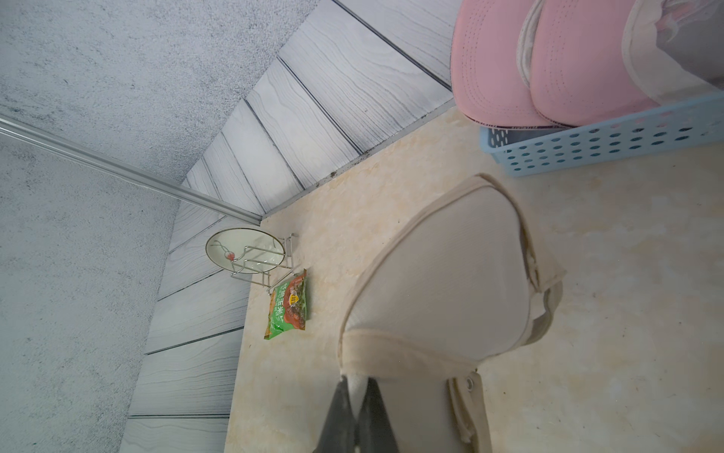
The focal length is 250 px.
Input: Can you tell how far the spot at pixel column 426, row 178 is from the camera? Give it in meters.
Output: approximately 0.442 m
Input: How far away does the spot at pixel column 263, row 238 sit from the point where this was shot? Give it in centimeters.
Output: approximately 59.3 cm
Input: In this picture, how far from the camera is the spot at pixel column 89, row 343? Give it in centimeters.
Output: approximately 57.5 cm
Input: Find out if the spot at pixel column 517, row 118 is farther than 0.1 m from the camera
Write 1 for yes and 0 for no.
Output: 1
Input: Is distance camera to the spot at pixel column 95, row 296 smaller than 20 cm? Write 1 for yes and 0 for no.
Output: 0
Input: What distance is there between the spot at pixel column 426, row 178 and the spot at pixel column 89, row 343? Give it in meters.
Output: approximately 0.809 m
